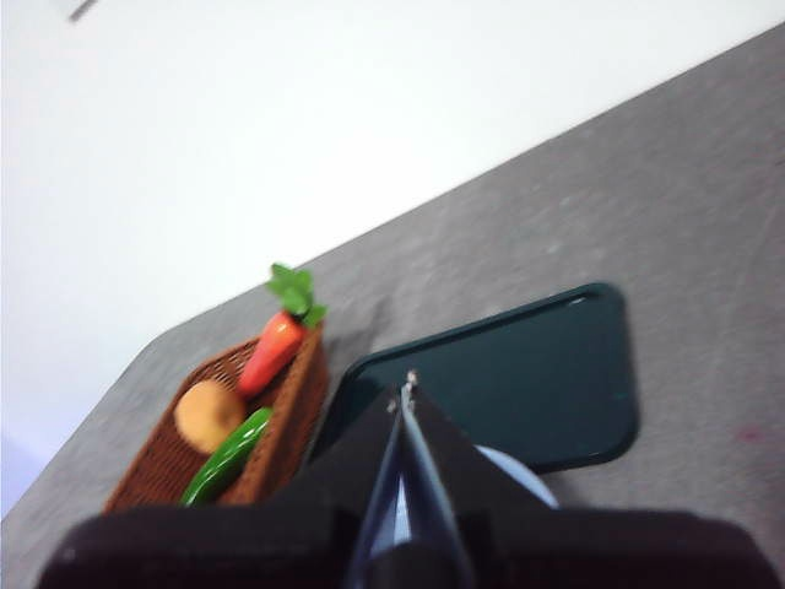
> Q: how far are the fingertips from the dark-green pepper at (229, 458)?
41 centimetres
